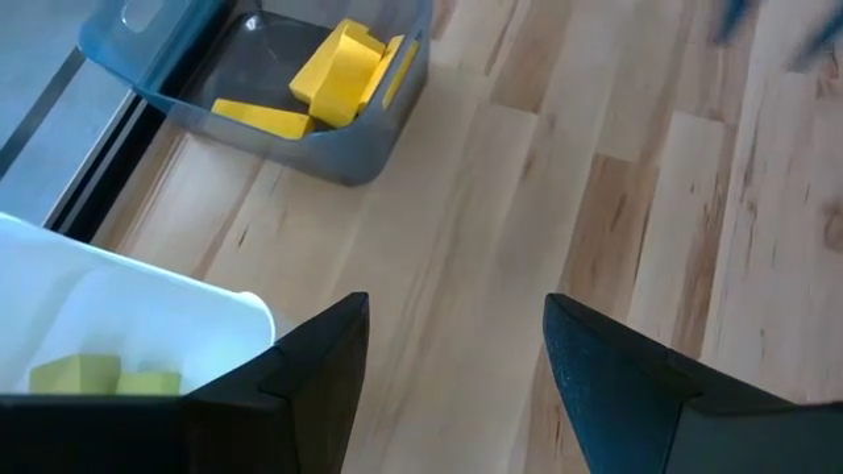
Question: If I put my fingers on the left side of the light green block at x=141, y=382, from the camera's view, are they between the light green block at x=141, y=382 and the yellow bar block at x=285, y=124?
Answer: No.

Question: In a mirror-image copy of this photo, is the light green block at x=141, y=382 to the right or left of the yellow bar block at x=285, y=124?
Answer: Right.

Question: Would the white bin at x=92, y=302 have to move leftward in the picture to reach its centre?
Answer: No.

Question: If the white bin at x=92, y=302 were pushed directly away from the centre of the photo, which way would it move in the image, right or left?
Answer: Left.

